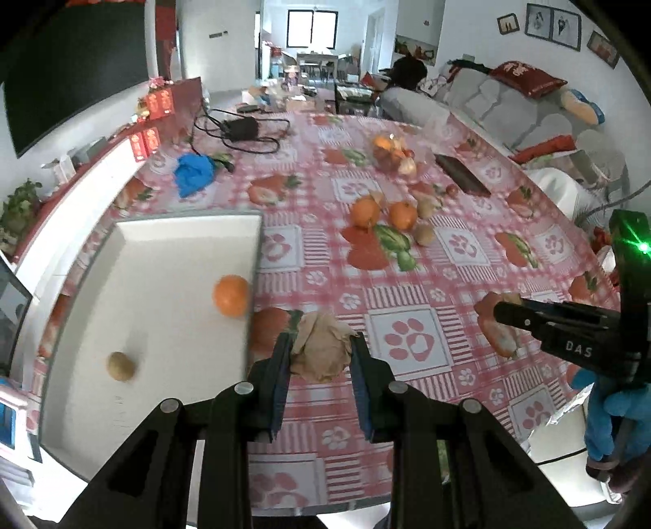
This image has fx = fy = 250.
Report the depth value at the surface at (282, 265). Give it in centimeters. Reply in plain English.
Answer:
The camera is separated from the surface at (282, 265) by 25.7 cm.
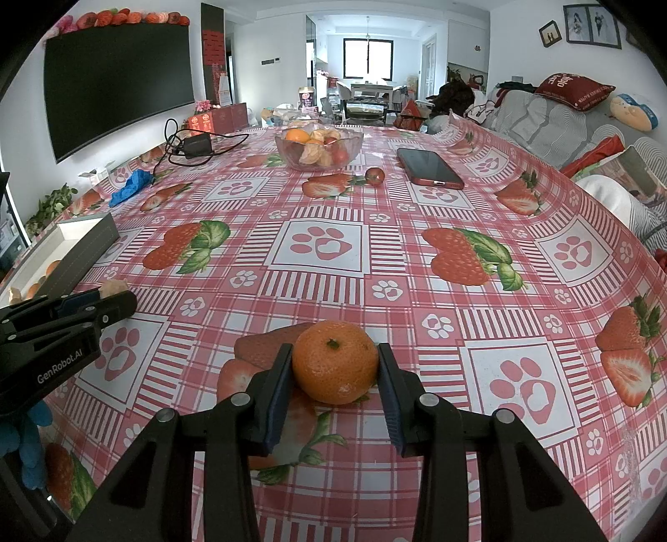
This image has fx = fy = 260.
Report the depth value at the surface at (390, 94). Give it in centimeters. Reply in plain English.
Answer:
The camera is separated from the surface at (390, 94) by 436.1 cm.
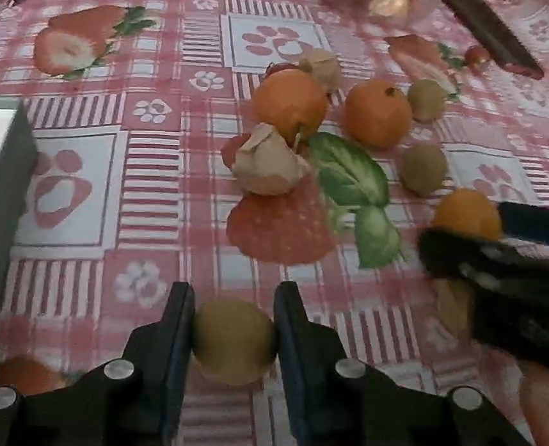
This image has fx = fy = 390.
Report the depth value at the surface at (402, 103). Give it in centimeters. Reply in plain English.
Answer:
The camera is separated from the surface at (402, 103) by 19.2 cm.
